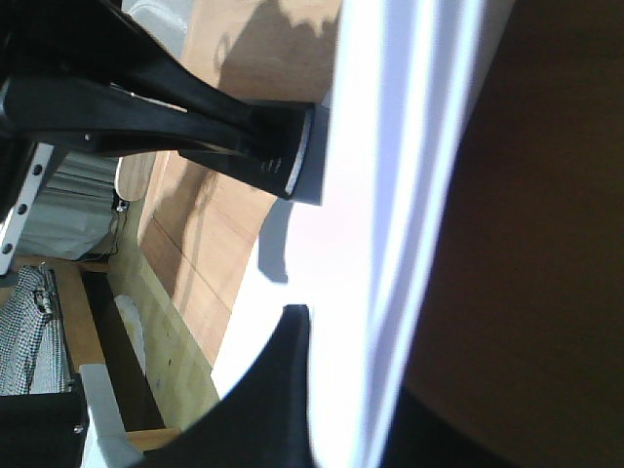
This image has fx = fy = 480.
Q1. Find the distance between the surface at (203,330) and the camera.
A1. The distance between the lens and the surface at (203,330) is 32.0 centimeters.

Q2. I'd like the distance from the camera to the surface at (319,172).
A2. The range from the camera to the surface at (319,172) is 14.7 centimeters.

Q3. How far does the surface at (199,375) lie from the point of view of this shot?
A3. The depth of the surface at (199,375) is 175.6 centimeters.

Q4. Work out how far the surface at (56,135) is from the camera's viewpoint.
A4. Seen from the camera, the surface at (56,135) lies at a depth of 15.2 centimeters.

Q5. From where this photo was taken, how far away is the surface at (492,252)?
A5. In this image, the depth of the surface at (492,252) is roughly 14.8 centimeters.

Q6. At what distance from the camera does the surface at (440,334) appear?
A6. The depth at the surface at (440,334) is 15.9 centimeters.

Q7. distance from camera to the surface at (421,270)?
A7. The depth at the surface at (421,270) is 16.1 centimeters.

